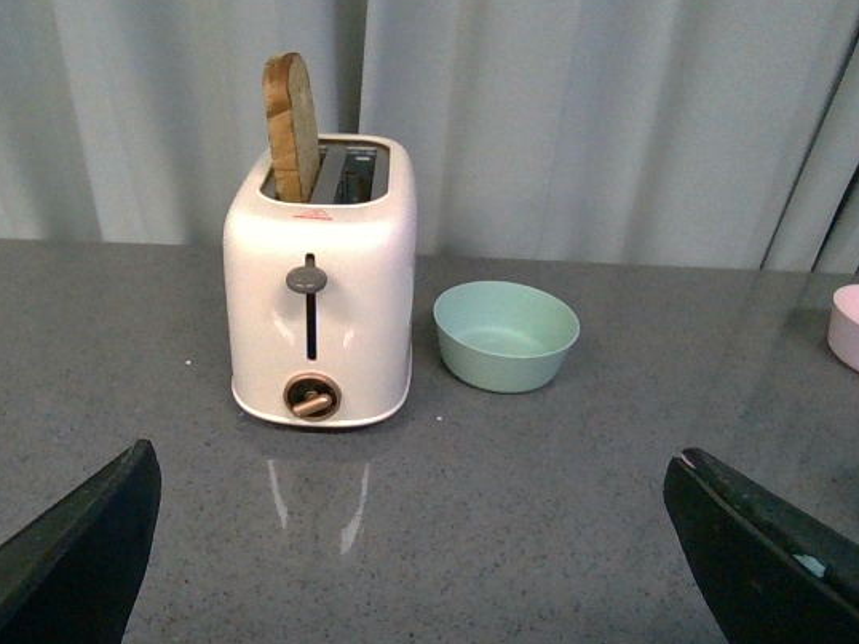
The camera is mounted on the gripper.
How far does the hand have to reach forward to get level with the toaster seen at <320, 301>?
274 mm forward.
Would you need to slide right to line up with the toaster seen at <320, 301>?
no
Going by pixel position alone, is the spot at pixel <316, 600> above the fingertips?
No.
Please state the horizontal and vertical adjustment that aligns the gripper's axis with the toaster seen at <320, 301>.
27 mm left / 111 mm down.
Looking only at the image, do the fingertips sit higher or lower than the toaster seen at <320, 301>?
Lower.
